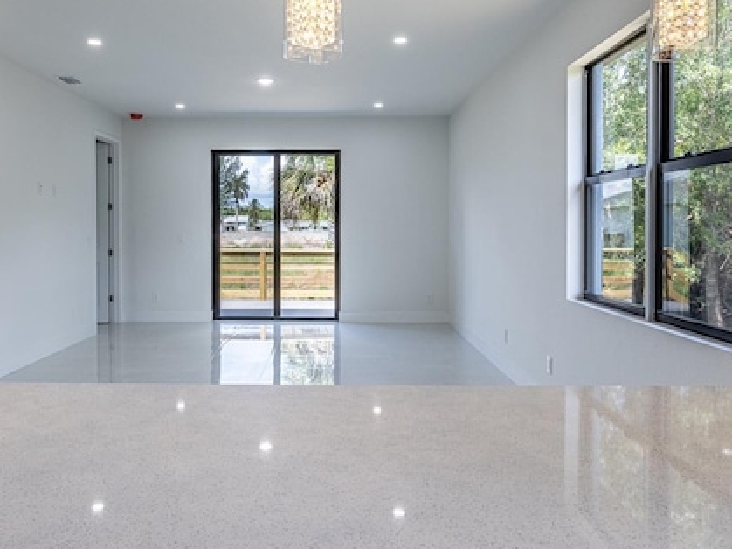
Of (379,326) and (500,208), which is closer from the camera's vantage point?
(500,208)

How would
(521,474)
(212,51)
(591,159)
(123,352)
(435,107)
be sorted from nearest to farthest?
(521,474) → (591,159) → (212,51) → (123,352) → (435,107)

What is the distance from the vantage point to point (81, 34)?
5.29m

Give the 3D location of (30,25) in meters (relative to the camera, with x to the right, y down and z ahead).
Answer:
(-2.43, -1.80, 5.06)

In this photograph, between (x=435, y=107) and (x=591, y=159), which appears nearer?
(x=591, y=159)

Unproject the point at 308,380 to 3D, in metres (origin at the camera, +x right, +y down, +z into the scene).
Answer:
(-0.46, 0.84, 5.62)

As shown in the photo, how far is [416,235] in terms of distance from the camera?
9468mm

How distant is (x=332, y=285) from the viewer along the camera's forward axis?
9.61 metres

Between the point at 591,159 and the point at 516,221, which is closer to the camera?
the point at 591,159

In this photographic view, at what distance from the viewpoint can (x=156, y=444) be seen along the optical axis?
3.48 feet

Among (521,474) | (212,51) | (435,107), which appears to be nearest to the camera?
(521,474)

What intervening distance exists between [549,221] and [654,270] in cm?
152

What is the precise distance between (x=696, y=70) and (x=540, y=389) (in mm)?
2366

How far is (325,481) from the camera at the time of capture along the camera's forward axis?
92cm

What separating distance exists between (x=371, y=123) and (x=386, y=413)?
8.36 meters

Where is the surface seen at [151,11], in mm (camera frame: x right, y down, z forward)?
(-1458, -1782, 4795)

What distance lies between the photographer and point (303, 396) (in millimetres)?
1420

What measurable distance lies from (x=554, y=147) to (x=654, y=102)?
4.46 feet

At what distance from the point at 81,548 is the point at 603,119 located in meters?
4.36

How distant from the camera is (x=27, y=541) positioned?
0.72m

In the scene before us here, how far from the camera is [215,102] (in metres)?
8.15

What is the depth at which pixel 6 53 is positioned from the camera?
5.84 meters

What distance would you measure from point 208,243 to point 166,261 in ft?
2.00
